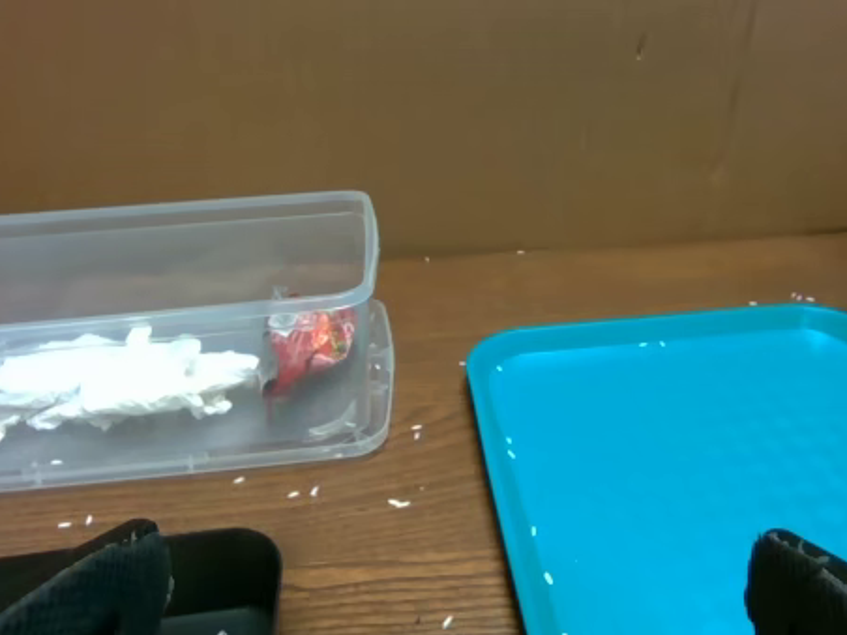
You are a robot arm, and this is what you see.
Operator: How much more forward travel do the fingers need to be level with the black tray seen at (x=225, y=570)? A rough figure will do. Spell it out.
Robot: twelve centimetres
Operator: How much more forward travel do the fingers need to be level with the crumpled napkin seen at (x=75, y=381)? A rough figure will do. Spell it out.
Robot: twenty-two centimetres
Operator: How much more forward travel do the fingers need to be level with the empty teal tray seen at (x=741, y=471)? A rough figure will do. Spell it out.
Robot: twenty centimetres
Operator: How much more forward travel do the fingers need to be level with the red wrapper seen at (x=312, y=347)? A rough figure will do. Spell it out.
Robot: twenty-three centimetres
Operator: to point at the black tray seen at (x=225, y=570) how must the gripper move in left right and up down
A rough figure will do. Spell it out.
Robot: ten centimetres to the left, thirteen centimetres down
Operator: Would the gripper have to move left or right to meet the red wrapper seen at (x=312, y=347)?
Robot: left
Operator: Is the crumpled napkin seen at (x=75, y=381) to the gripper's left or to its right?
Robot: left
